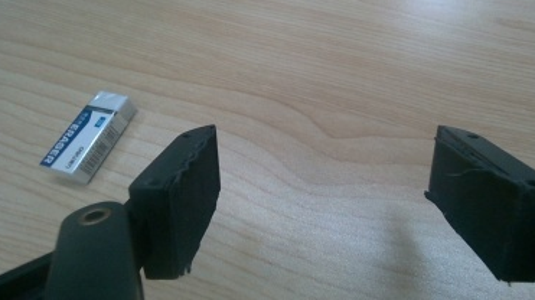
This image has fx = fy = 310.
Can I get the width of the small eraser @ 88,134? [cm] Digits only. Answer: 2.2
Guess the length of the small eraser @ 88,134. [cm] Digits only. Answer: 4.3
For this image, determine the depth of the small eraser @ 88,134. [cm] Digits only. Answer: 13.9
